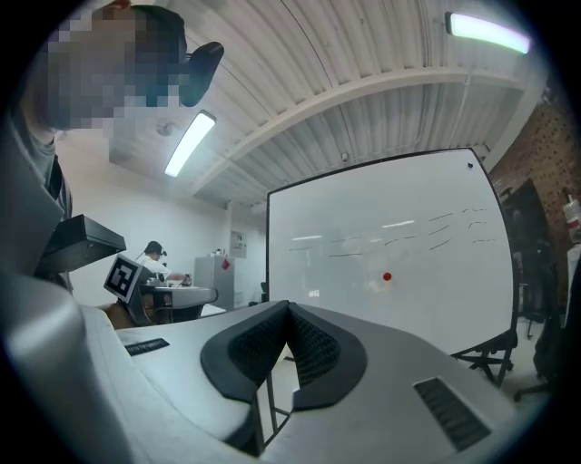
Question: the depth at the surface at (x=207, y=229)? Reply in plain English.
Answer: The z-distance from the camera to the surface at (x=207, y=229) is 3.08 metres.

Question: The surface at (x=275, y=107) closer than the surface at (x=220, y=214)?
Answer: yep

Question: Please tell me the depth of the surface at (x=231, y=261) as seen from the camera. Reply in plain English.
Answer: Looking through the camera, the surface at (x=231, y=261) is about 2.81 metres away.

Question: i need the depth for the surface at (x=192, y=270)
Reply in plain English.
Answer: The distance from the camera to the surface at (x=192, y=270) is 2.61 metres.

Question: Does the surface at (x=261, y=233) lie farther from the camera than the surface at (x=231, y=245)?
Answer: yep

